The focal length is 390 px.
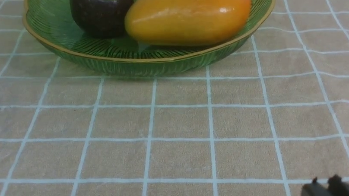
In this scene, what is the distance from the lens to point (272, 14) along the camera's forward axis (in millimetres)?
441

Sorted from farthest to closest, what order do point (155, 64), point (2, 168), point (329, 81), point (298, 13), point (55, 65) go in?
1. point (298, 13)
2. point (55, 65)
3. point (329, 81)
4. point (155, 64)
5. point (2, 168)

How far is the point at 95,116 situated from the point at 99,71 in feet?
0.149

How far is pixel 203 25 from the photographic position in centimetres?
34.5

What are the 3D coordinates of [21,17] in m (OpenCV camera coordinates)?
(-0.174, -0.091, 0.452)

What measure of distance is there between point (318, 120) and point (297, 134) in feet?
0.080

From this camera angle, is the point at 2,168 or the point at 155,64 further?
the point at 155,64

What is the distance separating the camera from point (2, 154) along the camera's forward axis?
293 mm

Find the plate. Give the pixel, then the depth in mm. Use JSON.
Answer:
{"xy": [60, 37], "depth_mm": 399}

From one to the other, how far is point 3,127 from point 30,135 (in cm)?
2.5

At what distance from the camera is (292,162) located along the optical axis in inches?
10.98

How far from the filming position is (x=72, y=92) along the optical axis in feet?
1.133

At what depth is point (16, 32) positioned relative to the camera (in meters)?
0.426

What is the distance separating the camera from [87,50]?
1.289 ft

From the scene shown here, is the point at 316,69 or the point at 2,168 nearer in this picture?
the point at 2,168

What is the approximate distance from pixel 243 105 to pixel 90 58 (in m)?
0.132

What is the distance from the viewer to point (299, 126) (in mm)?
306

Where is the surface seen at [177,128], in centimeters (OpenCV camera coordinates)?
(0.2, 2.4, 30.8)
